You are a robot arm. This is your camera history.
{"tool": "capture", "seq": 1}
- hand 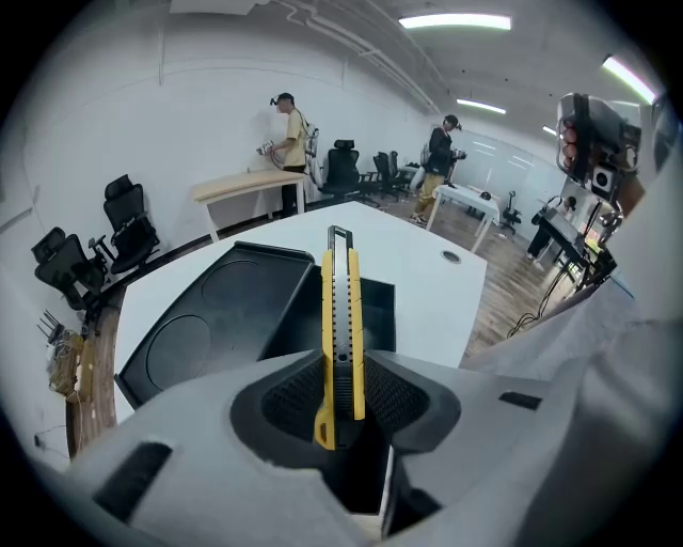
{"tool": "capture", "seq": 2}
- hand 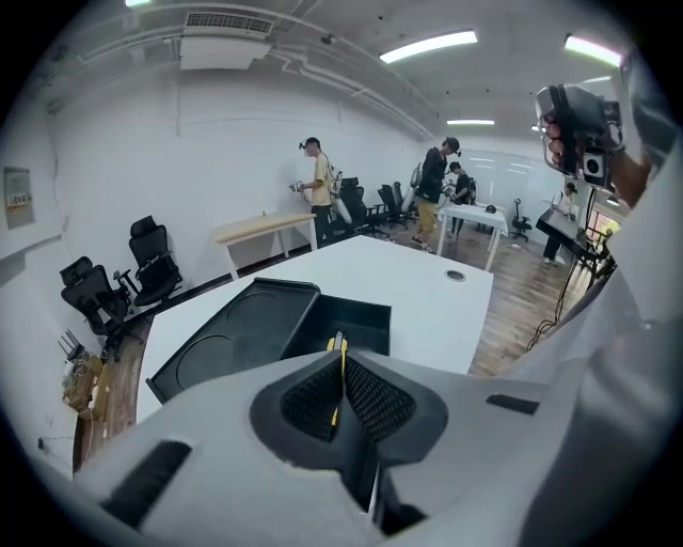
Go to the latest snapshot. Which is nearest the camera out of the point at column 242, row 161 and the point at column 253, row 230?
Closer: the point at column 253, row 230

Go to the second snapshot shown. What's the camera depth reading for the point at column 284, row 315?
About 21.7 cm.

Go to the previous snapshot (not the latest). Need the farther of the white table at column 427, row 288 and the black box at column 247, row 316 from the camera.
The farther one is the white table.

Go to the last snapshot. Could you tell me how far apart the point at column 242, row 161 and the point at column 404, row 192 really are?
That's roughly 448.1 cm.

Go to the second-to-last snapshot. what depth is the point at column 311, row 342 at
About 21.0 cm from the camera.

